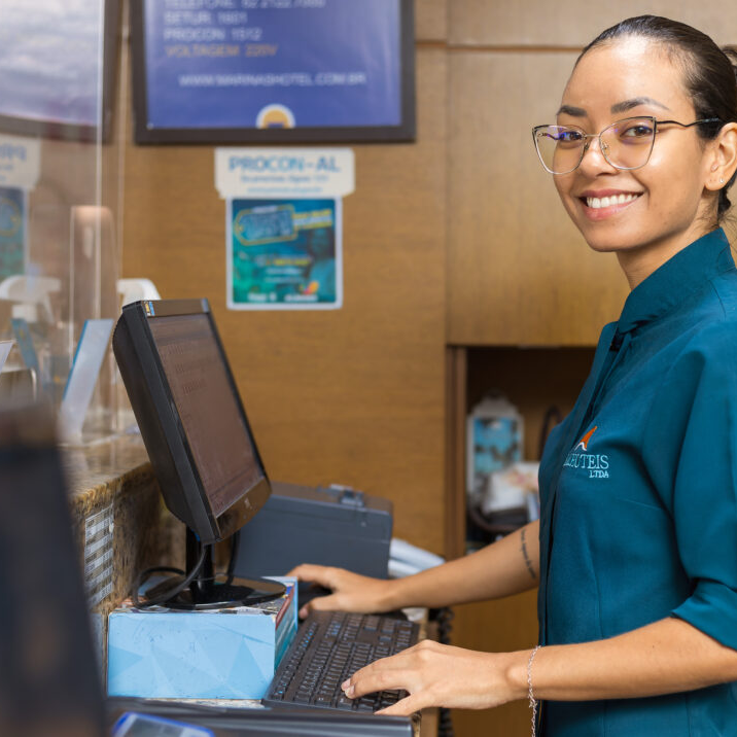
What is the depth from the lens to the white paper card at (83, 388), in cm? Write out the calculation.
Edges: (101, 318), (65, 440)
True span parallel to the image plane: about 21.1 cm
Apparent span = sqrt((101 - 65)^2 + (440 - 318)^2) = 127 px
Focal length: about 940 px
Depth = focal length * true span / apparent span = 940 * 21.1 / 127 = 156.2 cm
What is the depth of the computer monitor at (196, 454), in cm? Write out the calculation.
Edges: (179, 299), (208, 609)
True span parallel to the image plane: about 38.9 cm
Apparent span = sqrt((208 - 179)^2 + (609 - 299)^2) = 311 px
Depth = focal length * true span / apparent span = 940 * 38.9 / 311 = 117.6 cm
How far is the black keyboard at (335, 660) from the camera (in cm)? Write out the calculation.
Edges: (266, 694), (403, 694)
True span parallel to the image plane: about 17.2 cm
Apparent span = 403 - 266 = 137 px
Depth = focal length * true span / apparent span = 940 * 17.2 / 137 = 118.0 cm
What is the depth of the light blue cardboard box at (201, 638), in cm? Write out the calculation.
Edges: (107, 634), (295, 634)
True span parallel to the image plane: about 22.2 cm
Apparent span = 295 - 107 = 188 px
Depth = focal length * true span / apparent span = 940 * 22.2 / 188 = 111.0 cm
